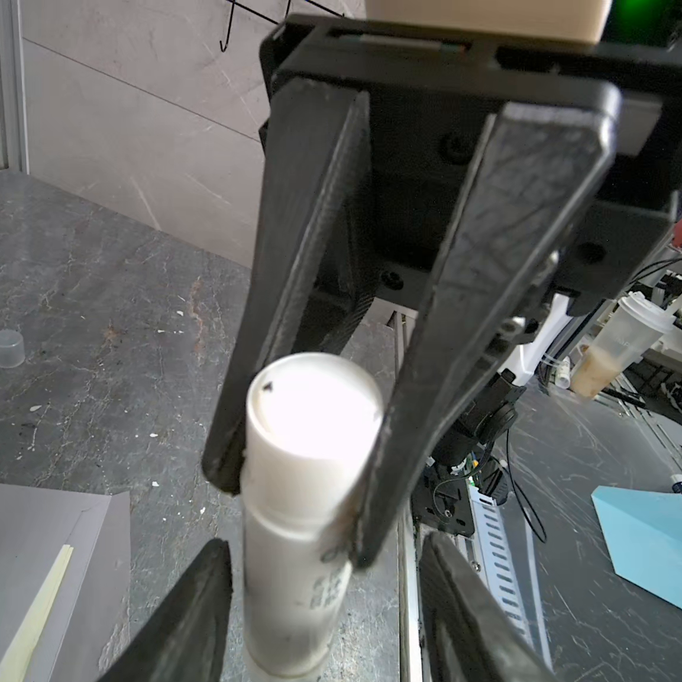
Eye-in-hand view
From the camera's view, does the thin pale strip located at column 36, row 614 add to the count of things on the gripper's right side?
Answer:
no
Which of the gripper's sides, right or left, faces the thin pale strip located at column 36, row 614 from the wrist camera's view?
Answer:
left
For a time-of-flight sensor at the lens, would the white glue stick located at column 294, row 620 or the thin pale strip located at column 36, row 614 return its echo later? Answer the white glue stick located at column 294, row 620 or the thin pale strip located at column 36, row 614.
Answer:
the thin pale strip
